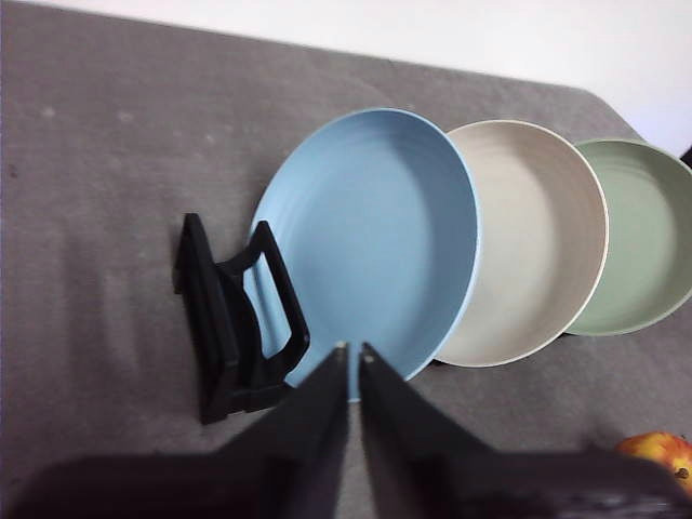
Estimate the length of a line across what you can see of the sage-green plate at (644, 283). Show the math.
True size ≈ 18.5 cm
Opposite edges: (628, 331), (637, 142)
Apparent size = √((637 - 628)² + (331 - 142)²) = 189 px
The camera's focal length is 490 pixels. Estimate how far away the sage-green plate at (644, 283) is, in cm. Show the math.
Distance from the camera = focal length · true size / apparent size = 490 · 18.5 / 189 = 48.0 cm
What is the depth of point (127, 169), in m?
0.449
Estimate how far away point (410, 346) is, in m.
0.305
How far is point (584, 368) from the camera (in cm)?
50.3
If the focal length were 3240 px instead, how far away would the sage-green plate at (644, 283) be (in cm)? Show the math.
Distance from the camera = focal length · true size / apparent size = 3240 · 18.5 / 189 = 317.1 cm
